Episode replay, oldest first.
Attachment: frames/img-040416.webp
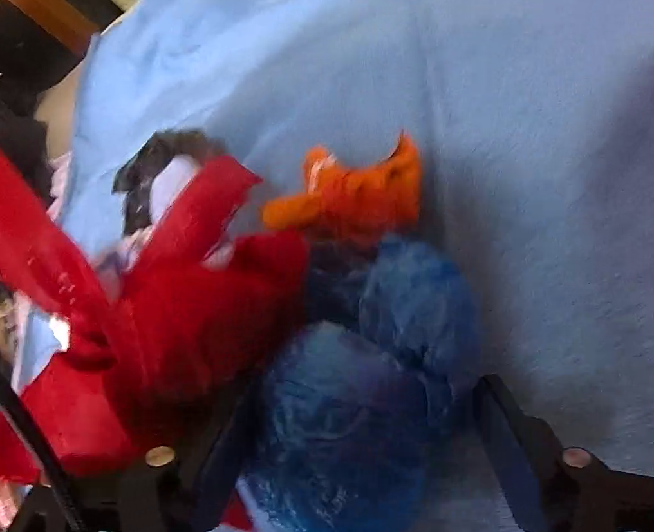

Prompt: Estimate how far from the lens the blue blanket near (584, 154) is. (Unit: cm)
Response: 13.2 centimetres

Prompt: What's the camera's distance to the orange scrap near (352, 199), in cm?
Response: 15.5 centimetres

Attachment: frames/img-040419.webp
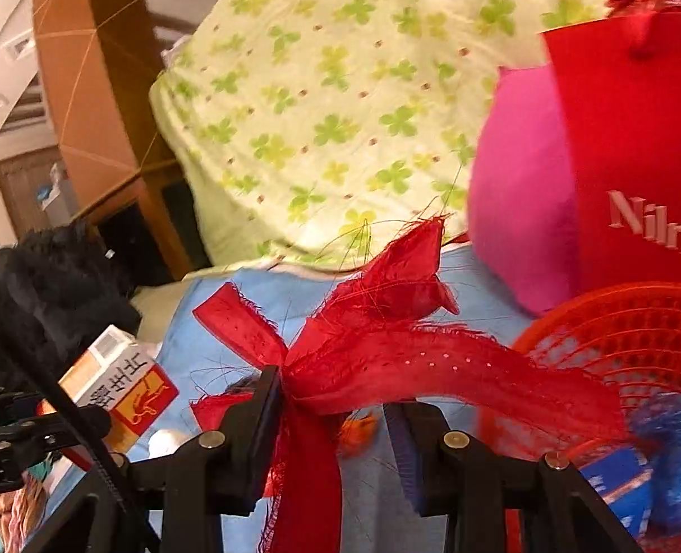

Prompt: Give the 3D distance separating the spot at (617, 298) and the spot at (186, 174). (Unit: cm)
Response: 120.9 centimetres

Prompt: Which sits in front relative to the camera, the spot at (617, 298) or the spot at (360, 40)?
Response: the spot at (617, 298)

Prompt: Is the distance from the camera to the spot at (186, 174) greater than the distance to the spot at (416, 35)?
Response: yes

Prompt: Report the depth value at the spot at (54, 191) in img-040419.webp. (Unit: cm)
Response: 311.8 centimetres

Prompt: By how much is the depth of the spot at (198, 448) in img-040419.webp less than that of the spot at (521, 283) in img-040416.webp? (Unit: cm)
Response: 6.1 centimetres

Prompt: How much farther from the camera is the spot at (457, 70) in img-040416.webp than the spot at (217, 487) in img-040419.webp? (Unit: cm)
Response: 11.9 centimetres

